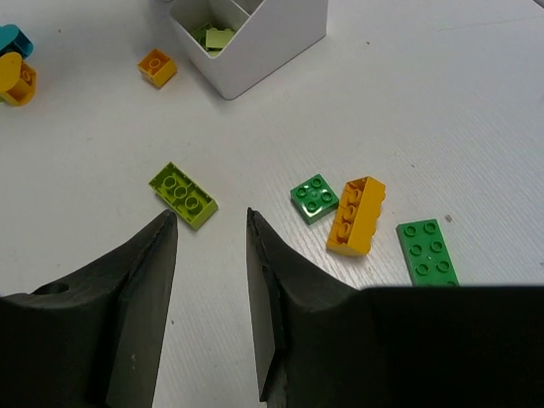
Operator: As the image shows it, is the green brick at [430, 269] left or right of the small orange lego at [158, 67]?
(A) left (B) right
Robot: (B) right
Operator: If the small orange lego at [158, 67] were picked up and set down at the small green lego at [314, 200], which way would it have moved across the image: left or right?
(A) right (B) left
Robot: (A) right
Operator: Say whether the green brick at [430, 269] appears up or down from the small orange lego at [158, 67] in the image.
(A) up (B) down
Robot: (B) down
Operator: Is a 200 millimeters forward movement of the gripper going to overshoot the small green lego at [314, 200] with the fingertips?
(A) Yes (B) No
Robot: (A) Yes
Operator: Which direction in the image, down or up, should the small green lego at [314, 200] be moved toward the green brick at [430, 269]?
(A) down (B) up
Robot: (A) down
